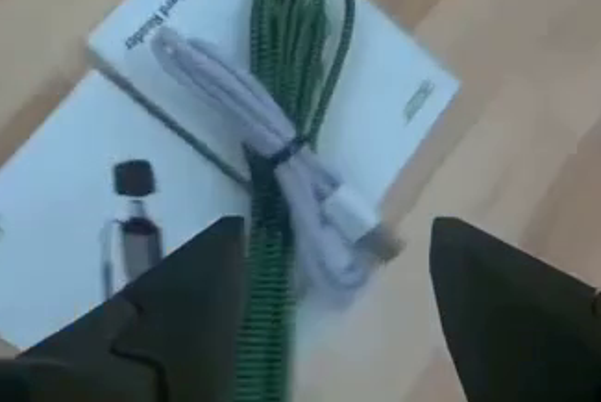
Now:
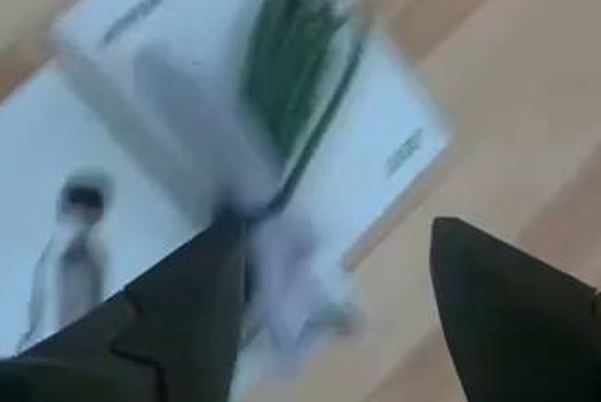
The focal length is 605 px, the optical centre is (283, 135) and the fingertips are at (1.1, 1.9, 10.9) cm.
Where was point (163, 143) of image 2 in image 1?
[194, 119]
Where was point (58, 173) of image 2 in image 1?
[108, 157]
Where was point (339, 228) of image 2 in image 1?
[369, 171]
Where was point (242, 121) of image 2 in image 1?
[254, 89]
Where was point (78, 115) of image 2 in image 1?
[117, 107]
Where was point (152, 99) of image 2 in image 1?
[175, 84]
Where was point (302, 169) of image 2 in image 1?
[320, 120]
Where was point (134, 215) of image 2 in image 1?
[181, 182]
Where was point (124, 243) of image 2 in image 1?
[173, 209]
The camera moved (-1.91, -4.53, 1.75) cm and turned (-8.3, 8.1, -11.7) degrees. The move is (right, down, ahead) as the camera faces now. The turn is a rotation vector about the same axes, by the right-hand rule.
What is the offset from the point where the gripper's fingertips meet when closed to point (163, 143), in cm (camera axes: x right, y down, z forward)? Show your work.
Same point in image 1: (194, 119)
Lens distortion: small
Without the rotation = (194, 119) rotated by (8.3, -8.1, 11.7) degrees = (117, 1)
Disparity in y = 1 - 143 = -142 px
Pixels from centre = 1 - 135 = -134 px
Depth = (focal length * move down - pixels from centre * move ahead) / disparity = (605 * (-4.53) - (-134) * 1.75) / (-142) = (-2740.65 - (-234.5)) / (-142) = -2506.15 / (-142) = 17.6 cm
Right of the camera = (x - centre x) * depth / focal length = (163 - 283) * 17.6 / 605 = -3.5 cm
Down from the camera = (y - centre y) * depth / focal length = (143 - 135) * 17.6 / 605 = 0.2 cm
Offset = (right, down, depth) - fingertips = (-3.5, 0.2, 17.6) - (1.1, 1.9, 10.9) = (-4.6, -1.7, 6.7) cm
Would closing now pinch that exact spot? no
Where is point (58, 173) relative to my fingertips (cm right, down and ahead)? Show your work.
Same point in image 1: (108, 157)
Lens distortion: small
Without the rotation = (108, 157) rotated by (8.3, -8.1, 11.7) degrees = (17, 21)
Disparity in y = 21 - 173 = -152 px
Pixels from centre = 21 - 135 = -114 px
Depth = (focal length * move down - pixels from centre * move ahead) / disparity = (605 * (-4.53) - (-114) * 1.75) / (-152) = (-2740.65 - (-199.5)) / (-152) = -2541.15 / (-152) = 16.7 cm
Right of the camera = (x - centre x) * depth / focal length = (58 - 283) * 16.7 / 605 = -6.2 cm
Down from the camera = (y - centre y) * depth / focal length = (173 - 135) * 16.7 / 605 = 1.0 cm
Offset = (right, down, depth) - fingertips = (-6.2, 1.0, 16.7) - (1.1, 1.9, 10.9) = (-7.3, -0.9, 5.8) cm
Would closing now pinch that exact spot? no
